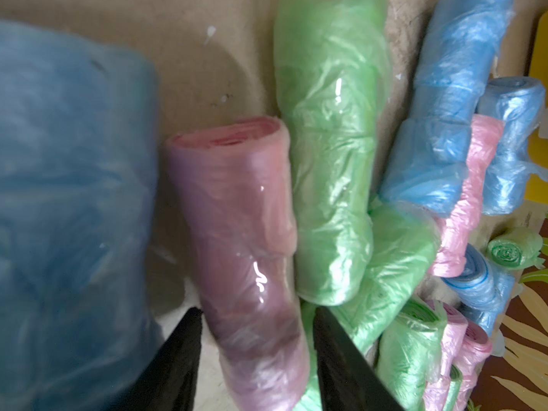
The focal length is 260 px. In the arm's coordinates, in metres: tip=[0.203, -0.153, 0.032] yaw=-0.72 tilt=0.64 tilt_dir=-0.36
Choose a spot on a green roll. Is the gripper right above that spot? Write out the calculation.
Green roll: at (330, 129)
Where the gripper would land: (261, 322)
Offset right in the image: about 0.025 m
Offset up in the image: about 0.066 m
Image right, in the arm's axes = (cos(yaw), sin(yaw)) = (cos(-0.72), sin(-0.72)) = (0.752, -0.659)
Image up, in the arm's axes = (-sin(yaw), cos(yaw)) = (0.659, 0.752)
Move = offset right * image right + offset up * image up = 0.025 * (0.752, -0.659) + 0.066 * (0.659, 0.752) = (0.062, 0.033) m
Goal = tip + move = (0.203, -0.153) + (0.062, 0.033) = (0.265, -0.120) m
Length of the move = sqrt(0.062^2 + 0.033^2) = 0.070 m
Lined up (within 0.02 m)? 0.070 >= 0.02, so no
